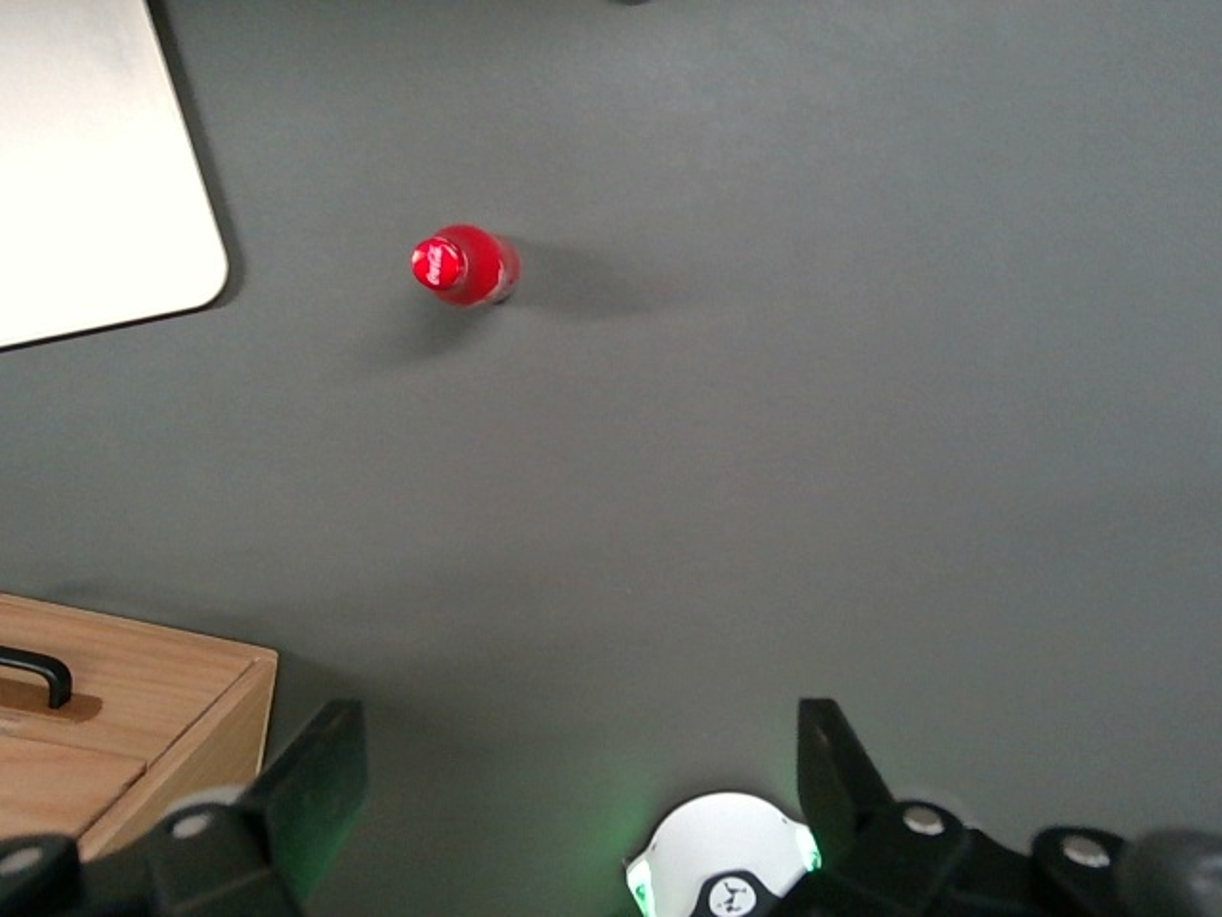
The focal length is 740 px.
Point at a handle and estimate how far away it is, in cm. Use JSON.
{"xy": [48, 667], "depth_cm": 51.7}
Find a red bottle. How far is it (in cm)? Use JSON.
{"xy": [468, 266], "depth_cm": 46.6}
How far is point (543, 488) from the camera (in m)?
0.63
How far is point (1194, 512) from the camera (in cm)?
66.6
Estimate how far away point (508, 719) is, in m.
0.68
